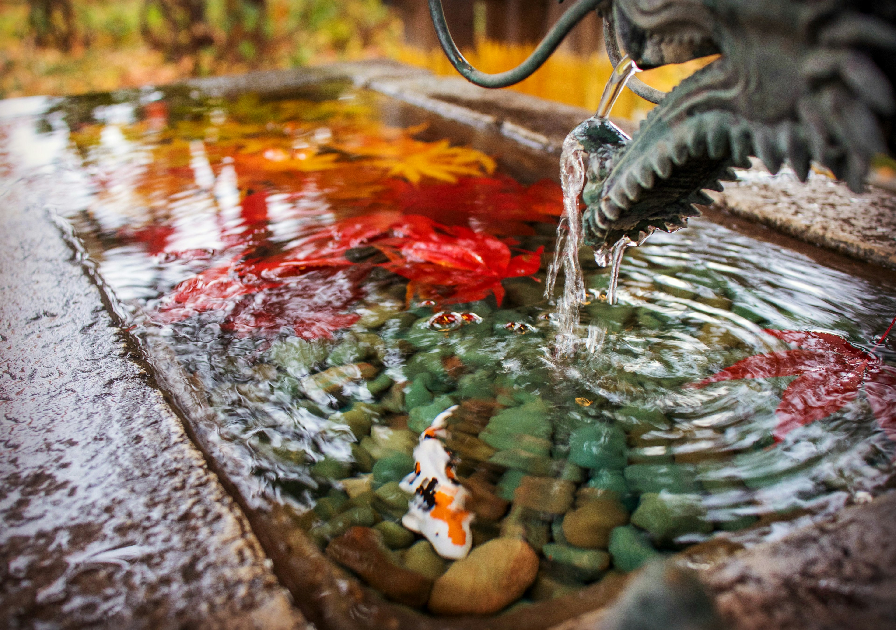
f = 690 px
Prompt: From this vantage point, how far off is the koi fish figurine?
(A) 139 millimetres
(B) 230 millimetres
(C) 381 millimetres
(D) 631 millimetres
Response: C

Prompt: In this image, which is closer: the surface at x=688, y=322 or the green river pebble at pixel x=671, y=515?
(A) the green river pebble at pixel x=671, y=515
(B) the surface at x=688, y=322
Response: A

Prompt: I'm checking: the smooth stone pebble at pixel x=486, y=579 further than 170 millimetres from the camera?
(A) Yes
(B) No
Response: A

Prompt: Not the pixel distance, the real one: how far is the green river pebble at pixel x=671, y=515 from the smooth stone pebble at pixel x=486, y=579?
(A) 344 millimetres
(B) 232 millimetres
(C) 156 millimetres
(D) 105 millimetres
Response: D

